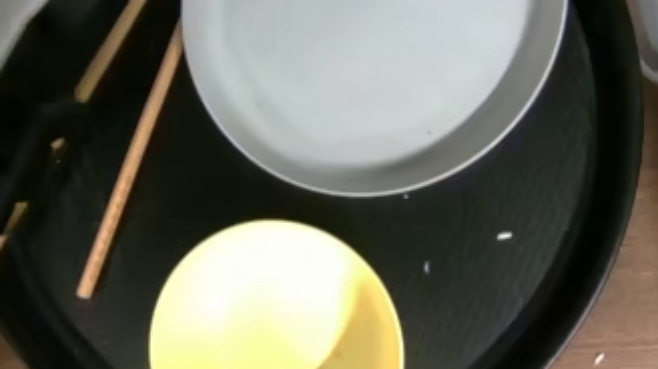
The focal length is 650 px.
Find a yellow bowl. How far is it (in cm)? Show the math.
Pixel: (277, 347)
Edge pixels: (149, 353), (402, 353)
Size in the image = 402 − 149 = 253 px
Real size ≈ 11.8 cm
Distance from the camera = focal length × real size / size in the image = 650 × 11.8 / 253 = 30.3 cm
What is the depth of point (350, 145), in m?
0.328
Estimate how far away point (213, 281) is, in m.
0.320
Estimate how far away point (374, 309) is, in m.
0.308
